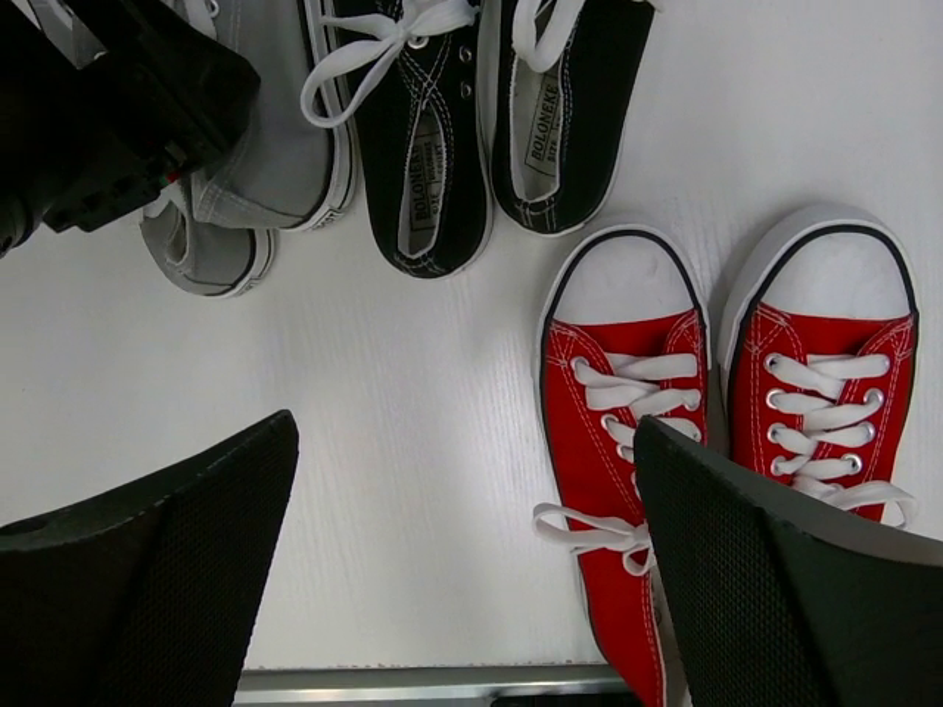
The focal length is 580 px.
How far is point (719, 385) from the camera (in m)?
0.299
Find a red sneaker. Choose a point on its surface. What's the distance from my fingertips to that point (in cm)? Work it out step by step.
Where the fingertips would meet: at (462, 422), depth ≈ 14.9 cm
Red sneaker: at (624, 332), depth ≈ 27.6 cm
Forward = object depth − fingertip depth = 27.6 − 14.9 = 12.7 cm
Right of the fingertips ≈ 7.5 cm
Down from the fingertips ≈ -2.8 cm
Straight-line distance = √(forward² + right² + down²) = √(12.7² + 7.5² + (-2.8)²) = 15.0 cm
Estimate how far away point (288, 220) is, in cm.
29.7
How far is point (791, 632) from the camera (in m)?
0.072
